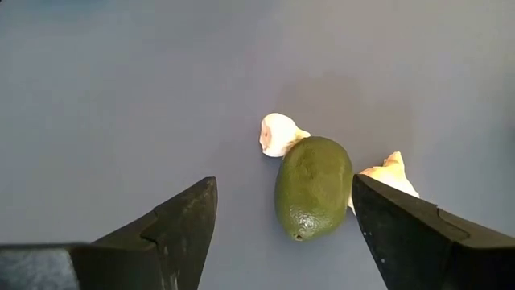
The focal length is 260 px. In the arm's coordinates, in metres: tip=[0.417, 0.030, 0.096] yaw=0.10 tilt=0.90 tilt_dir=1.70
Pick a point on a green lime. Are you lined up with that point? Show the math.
Green lime: at (313, 187)
Spot straight below the gripper: (278, 226)
Offset right in the image ≈ 0.021 m
Offset up in the image ≈ 0.018 m
Image right, in the arm's axes = (cos(yaw), sin(yaw)) = (cos(0.10), sin(0.10)) = (0.995, 0.100)
Image up, in the arm's axes = (-sin(yaw), cos(yaw)) = (-0.100, 0.995)
Move = offset right * image right + offset up * image up = 0.021 * (0.995, 0.100) + 0.018 * (-0.100, 0.995) = (0.019, 0.020) m
New position = tip + move = (0.417, 0.030) + (0.019, 0.020) = (0.436, 0.050) m
Length of the move = sqrt(0.019^2 + 0.020^2) = 0.028 m
Lined up (within 0.02 m)? 0.028 >= 0.02, so no
